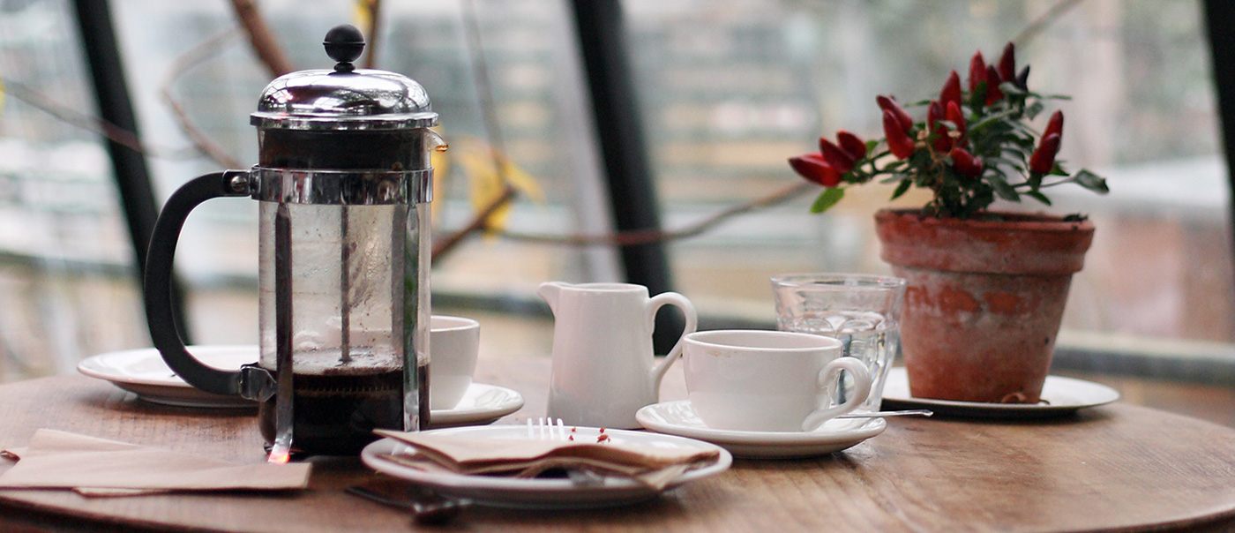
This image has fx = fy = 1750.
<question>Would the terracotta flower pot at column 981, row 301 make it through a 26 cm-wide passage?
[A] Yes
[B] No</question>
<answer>[A] Yes</answer>
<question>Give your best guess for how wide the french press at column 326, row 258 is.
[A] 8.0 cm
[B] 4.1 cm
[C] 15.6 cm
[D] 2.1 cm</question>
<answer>[C] 15.6 cm</answer>
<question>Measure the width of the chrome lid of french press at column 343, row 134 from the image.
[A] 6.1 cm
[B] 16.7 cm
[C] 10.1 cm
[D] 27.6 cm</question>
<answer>[C] 10.1 cm</answer>
